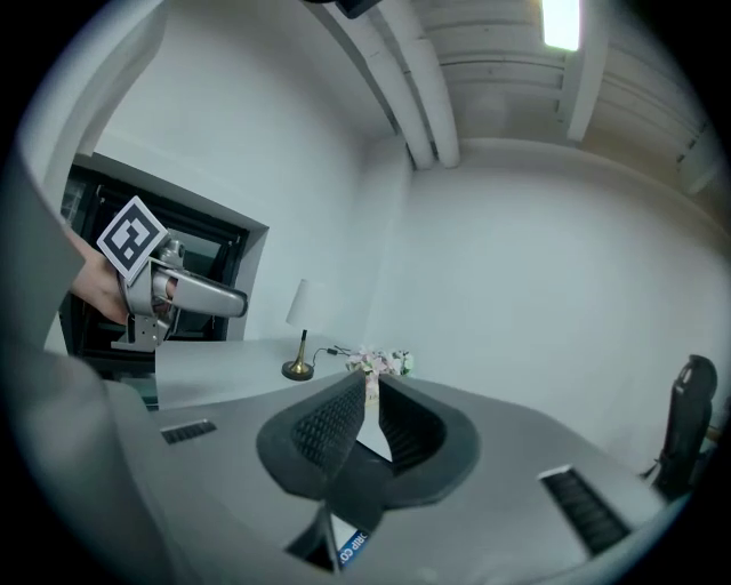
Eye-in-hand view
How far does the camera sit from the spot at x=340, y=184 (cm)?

115.6

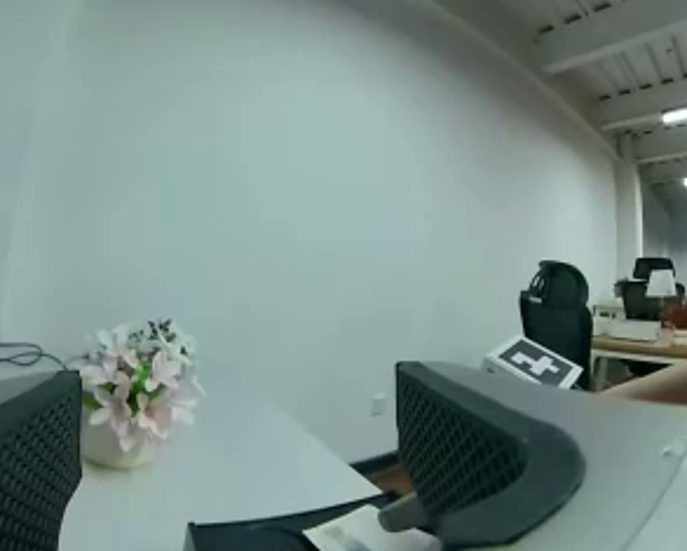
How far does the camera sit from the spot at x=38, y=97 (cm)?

58.1

